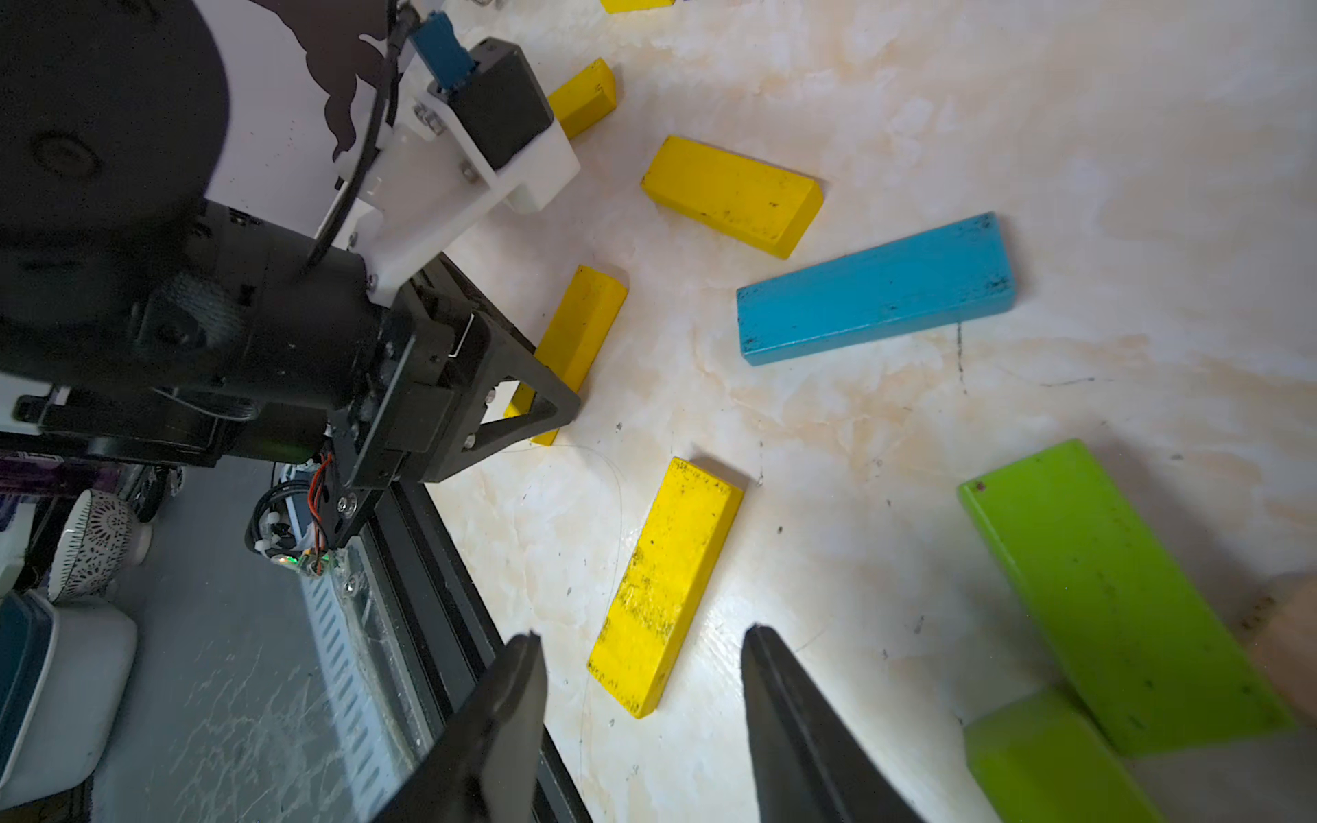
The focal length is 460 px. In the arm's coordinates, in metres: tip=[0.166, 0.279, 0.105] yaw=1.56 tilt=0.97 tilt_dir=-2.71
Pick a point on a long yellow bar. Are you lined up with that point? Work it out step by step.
Long yellow bar: at (666, 586)
Going straight down, the gripper lands at: (780, 629)
Gap right in the image ≈ -0.039 m
Gap up in the image ≈ 0.015 m
Image right, in the arm's axes = (cos(yaw), sin(yaw)) = (cos(1.56), sin(1.56)) = (0.011, 1.000)
Image up, in the arm's axes = (-sin(yaw), cos(yaw)) = (-1.000, 0.011)
Move = gap right × image right + gap up × image up = -0.039 × (0.011, 1.000) + 0.015 × (-1.000, 0.011) = (-0.015, -0.039) m
Goal = tip + move = (0.166, 0.279) + (-0.015, -0.039) = (0.151, 0.240) m
Distance to move = √((-0.015)² + (-0.039)²) = 0.042 m
Lined up (within 0.02 m)? 0.042 ≥ 0.02, so no
